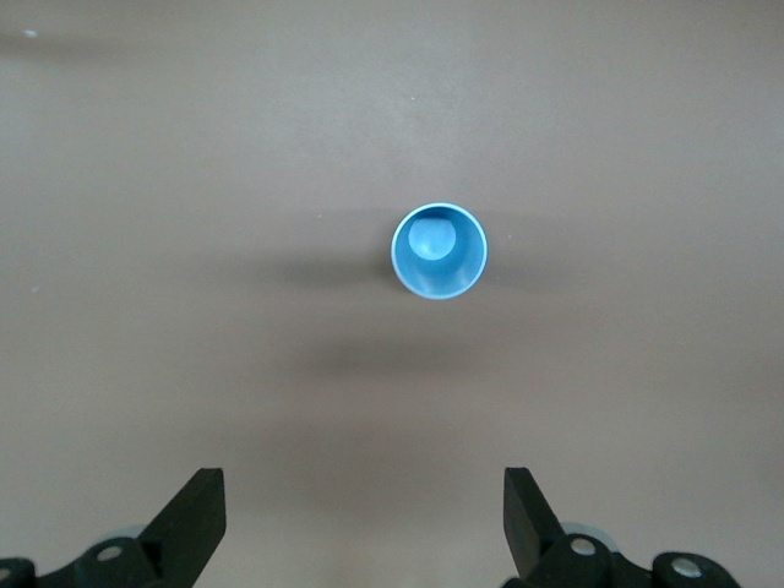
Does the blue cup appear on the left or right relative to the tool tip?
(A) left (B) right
B
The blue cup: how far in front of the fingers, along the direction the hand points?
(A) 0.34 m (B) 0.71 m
A
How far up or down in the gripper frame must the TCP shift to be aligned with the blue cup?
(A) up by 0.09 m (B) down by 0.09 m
A
